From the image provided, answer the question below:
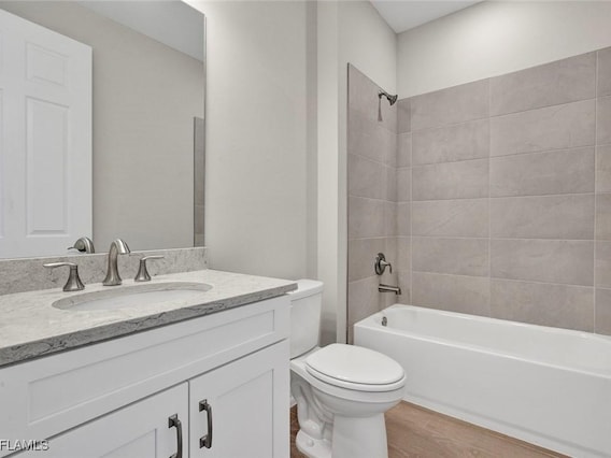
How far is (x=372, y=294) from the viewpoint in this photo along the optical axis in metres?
2.42

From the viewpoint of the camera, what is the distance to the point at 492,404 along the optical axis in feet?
5.66

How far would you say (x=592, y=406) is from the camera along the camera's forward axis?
1.47 m

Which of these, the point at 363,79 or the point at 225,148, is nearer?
the point at 225,148

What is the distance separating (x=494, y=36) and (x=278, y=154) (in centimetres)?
182

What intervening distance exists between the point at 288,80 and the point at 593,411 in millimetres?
2315

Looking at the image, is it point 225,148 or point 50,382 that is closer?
point 50,382

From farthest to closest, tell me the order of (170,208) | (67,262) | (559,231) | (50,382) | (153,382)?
(559,231)
(170,208)
(67,262)
(153,382)
(50,382)

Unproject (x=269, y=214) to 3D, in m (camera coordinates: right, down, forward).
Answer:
(-0.20, -0.08, 1.89)

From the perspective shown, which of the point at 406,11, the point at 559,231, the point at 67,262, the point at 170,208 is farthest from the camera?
the point at 406,11

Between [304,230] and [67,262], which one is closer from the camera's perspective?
[67,262]

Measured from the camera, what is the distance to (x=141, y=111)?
4.50 feet

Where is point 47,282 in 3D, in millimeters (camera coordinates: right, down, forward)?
(-835, 173, 1100)

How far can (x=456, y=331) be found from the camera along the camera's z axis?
2.34 meters

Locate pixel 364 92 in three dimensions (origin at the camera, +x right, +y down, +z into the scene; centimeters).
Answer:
(41, -96, 229)

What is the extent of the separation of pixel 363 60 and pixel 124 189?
1.82m

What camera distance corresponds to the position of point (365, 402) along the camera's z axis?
133cm

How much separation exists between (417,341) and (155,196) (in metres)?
1.64

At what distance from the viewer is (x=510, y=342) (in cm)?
213

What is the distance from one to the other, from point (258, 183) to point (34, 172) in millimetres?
962

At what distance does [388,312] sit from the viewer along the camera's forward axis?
8.14ft

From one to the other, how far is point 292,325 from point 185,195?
31.8 inches

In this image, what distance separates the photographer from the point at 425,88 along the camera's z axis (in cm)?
262
